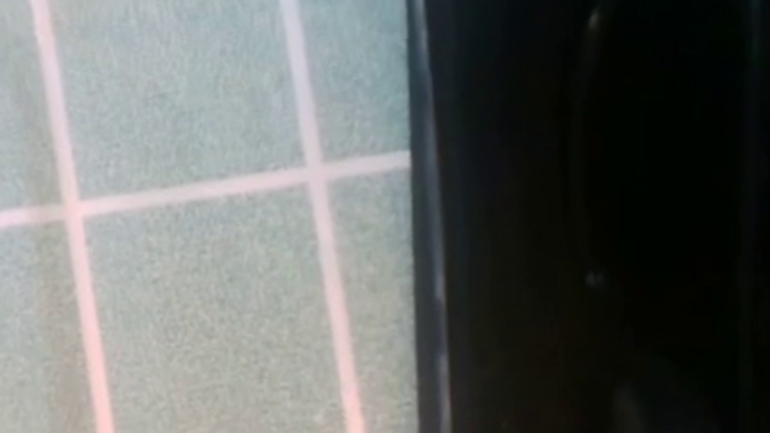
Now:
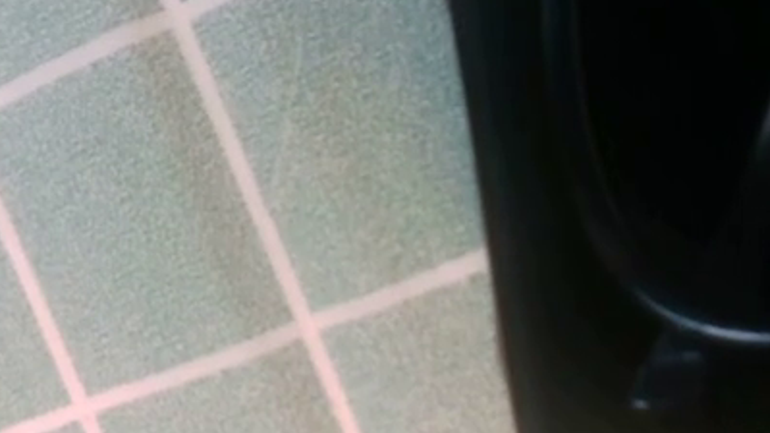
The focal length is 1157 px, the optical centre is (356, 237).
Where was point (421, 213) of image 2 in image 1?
out of view
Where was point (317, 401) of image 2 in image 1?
out of view
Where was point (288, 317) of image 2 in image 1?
out of view
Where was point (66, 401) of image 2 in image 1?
out of view
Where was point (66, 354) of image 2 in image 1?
out of view
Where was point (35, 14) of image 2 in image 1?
out of view
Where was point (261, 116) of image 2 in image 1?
out of view
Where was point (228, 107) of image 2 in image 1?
out of view
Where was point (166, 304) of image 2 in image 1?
out of view
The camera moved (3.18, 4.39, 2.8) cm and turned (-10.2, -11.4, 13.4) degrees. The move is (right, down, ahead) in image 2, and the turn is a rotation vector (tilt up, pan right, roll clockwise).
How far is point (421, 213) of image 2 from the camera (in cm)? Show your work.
Match in image 1: out of view, so can't triangulate
Depth ≈ 15.9 cm
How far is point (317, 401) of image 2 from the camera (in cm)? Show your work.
Match in image 1: out of view, so can't triangulate
Depth ≈ 16.7 cm
